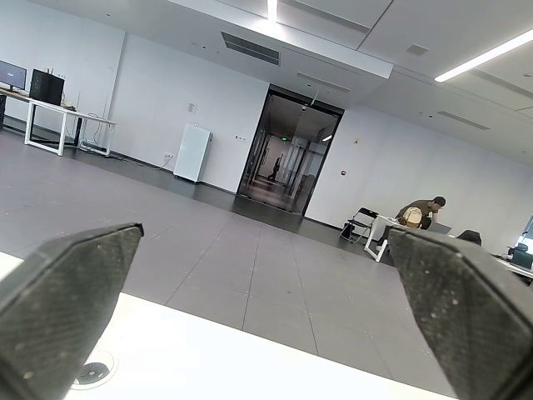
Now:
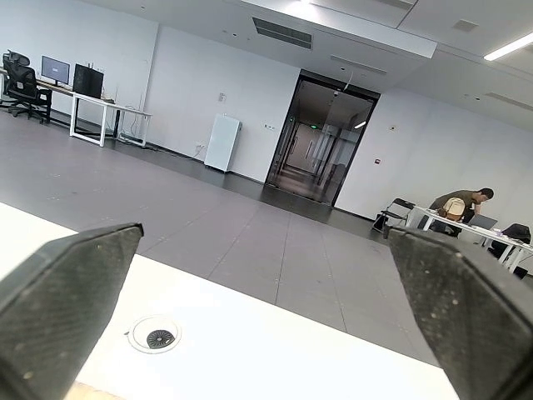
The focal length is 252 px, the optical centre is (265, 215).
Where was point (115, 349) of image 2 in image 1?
hidden
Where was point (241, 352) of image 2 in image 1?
[184, 381]
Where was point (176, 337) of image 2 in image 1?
[112, 370]
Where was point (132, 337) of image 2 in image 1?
hidden
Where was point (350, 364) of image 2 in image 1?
[297, 383]
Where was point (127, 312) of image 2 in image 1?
hidden
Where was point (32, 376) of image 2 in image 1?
on the gripper
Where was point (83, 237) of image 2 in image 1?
on the gripper
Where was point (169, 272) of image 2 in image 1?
hidden
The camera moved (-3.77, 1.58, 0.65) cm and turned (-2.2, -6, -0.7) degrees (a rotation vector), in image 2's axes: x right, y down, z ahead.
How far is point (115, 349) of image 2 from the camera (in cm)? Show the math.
Same point in image 1: hidden, so can't triangulate
Depth by eye ≈ 26.1 cm
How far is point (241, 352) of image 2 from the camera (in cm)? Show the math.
Same point in image 1: (184, 381)
Lens distortion: small
Corrected for the turn = (184, 381) rotated by (2.2, 6, 0.7) degrees = (212, 362)
Disparity in x = 212 - 241 = -29 px
Pixels from centre = 212 - 265 = -53 px
Depth = (focal length · move right - pixels from centre · move ahead) / disparity = (252 · (-3.77) - (-53) · 0.65) / (-29) = (-950.04 - (-34.45)) / (-29) = -915.59 / (-29) = 31.6 cm
